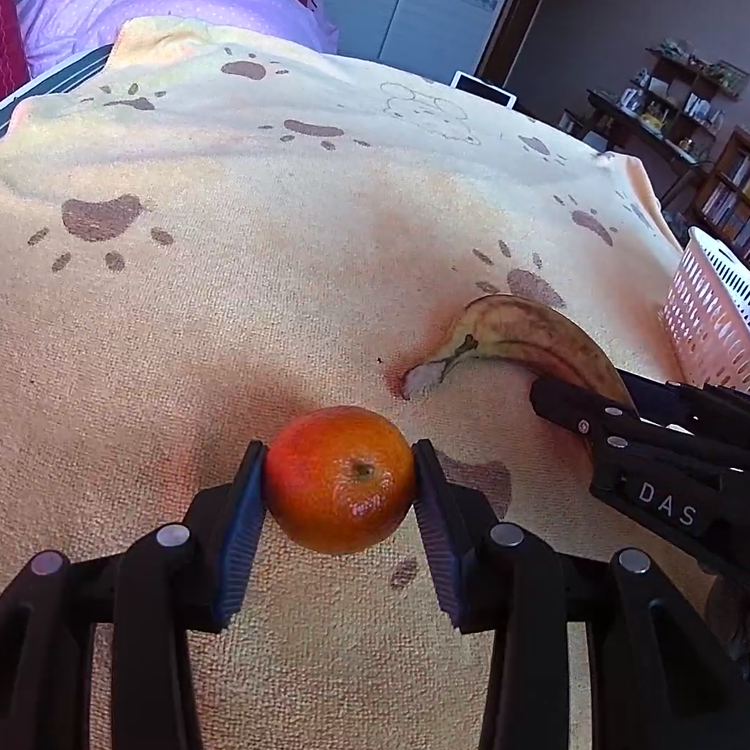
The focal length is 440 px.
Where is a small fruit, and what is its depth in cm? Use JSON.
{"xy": [341, 466], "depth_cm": 9.9}
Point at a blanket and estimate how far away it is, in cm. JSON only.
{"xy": [207, 244], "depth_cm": 19.0}
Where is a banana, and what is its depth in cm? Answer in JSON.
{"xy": [511, 328], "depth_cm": 18.0}
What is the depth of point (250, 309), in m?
0.173
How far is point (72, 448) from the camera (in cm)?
11.6
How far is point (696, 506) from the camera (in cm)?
8.3
